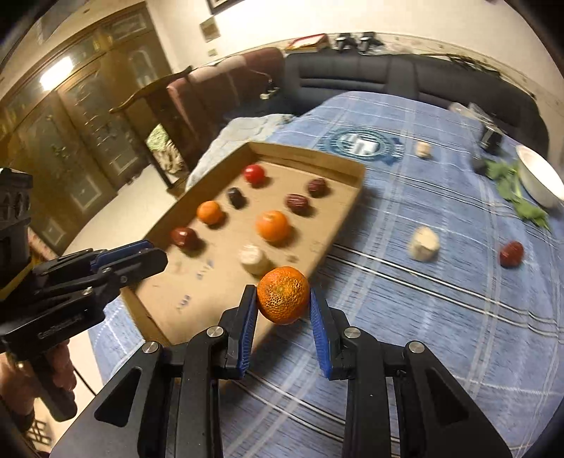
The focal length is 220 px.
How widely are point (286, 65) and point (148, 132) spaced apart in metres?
1.985

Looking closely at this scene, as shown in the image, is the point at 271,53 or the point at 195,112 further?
the point at 271,53

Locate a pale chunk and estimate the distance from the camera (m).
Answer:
[424, 243], 0.178 m

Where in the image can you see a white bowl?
(538, 180)

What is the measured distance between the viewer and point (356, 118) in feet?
1.336

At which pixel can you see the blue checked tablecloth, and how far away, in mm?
[441,299], 158 mm

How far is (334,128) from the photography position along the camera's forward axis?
0.392 m

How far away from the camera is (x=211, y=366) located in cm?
6.1

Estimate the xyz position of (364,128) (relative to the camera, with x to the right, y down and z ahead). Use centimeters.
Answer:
(17.0, -21.5, 37.4)

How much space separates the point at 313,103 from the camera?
1.217 metres

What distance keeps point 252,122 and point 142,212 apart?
4.857 feet

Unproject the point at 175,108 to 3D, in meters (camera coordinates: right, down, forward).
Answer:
(-0.496, -0.599, 0.808)

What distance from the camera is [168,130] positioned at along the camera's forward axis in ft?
2.712

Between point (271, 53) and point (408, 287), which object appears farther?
point (271, 53)

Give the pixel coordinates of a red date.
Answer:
(511, 254)

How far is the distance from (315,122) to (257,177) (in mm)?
226

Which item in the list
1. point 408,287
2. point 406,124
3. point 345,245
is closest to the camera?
point 408,287

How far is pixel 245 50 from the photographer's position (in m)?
1.500

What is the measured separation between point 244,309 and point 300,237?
0.151m

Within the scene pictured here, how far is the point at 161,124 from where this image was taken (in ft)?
2.612

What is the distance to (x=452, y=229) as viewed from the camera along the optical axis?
19.7 centimetres
